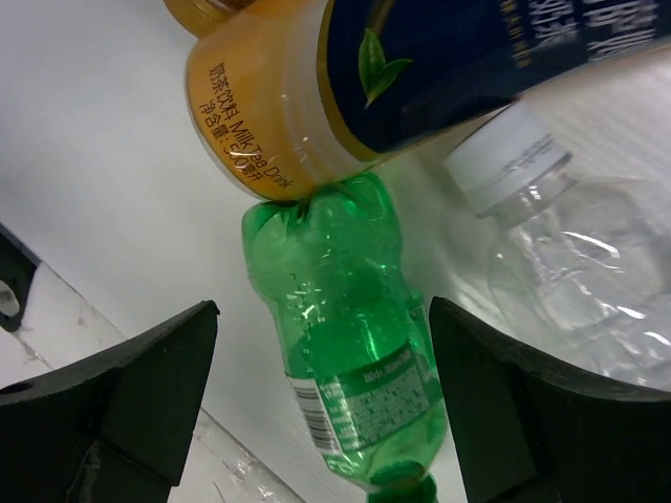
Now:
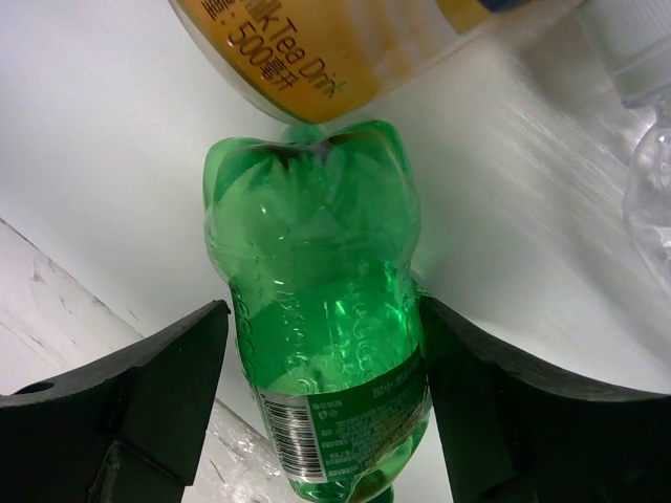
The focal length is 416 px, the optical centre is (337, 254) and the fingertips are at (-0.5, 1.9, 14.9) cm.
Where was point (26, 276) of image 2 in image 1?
[72, 321]
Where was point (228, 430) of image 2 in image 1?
[230, 454]
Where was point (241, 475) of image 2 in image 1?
[240, 496]
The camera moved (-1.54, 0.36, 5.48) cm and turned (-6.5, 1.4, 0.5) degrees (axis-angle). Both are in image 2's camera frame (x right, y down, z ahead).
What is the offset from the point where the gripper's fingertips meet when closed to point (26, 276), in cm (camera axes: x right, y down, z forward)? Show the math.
Match in image 1: (72, 321)
Lens distortion: small
Corrected for the turn = (72, 321) rotated by (6.5, -1.4, -0.5) degrees = (61, 276)
Disparity in x = 61 - 26 = 35 px
Pixels from centre = 61 - 337 = -276 px
Depth = (focal length × move right - pixels from centre × move ahead) / disparity = (416 × (-1.54) - (-276) × 5.48) / 35 = (-640.64 - (-1512.48)) / 35 = 871.84 / 35 = 24.9 cm
Right of the camera ≈ -18.9 cm
Down from the camera ≈ 1.3 cm
From the fingertips = (right, down, depth) - fingertips = (-18.9, 1.3, 24.9) - (-0.5, 1.9, 14.9) = (-18.4, -0.6, 10.0) cm
Between the fingers? no
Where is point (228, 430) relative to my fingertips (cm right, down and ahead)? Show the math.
Match in image 1: (230, 454)
Lens distortion: small
Corrected for the turn = (230, 454) rotated by (6.5, -1.4, -0.5) degrees = (226, 401)
Disparity in y = 401 - 430 = -29 px
Pixels from centre = 401 - 254 = 147 px
Depth = (focal length × move down - pixels from centre × move ahead) / disparity = (416 × 0.36 - 147 × 5.48) / (-29) = (149.76 - 805.56) / (-29) = -655.8 / (-29) = 22.6 cm
Right of the camera = (x - centre x) × depth / focal length = (228 - 337) × 22.6 / 416 = -5.9 cm
Down from the camera = (y - centre y) × depth / focal length = (430 - 254) × 22.6 / 416 = 9.6 cm
From the fingertips = (right, down, depth) - fingertips = (-5.9, 9.6, 22.6) - (-0.5, 1.9, 14.9) = (-5.4, 7.7, 7.7) cm
Between the fingers? no
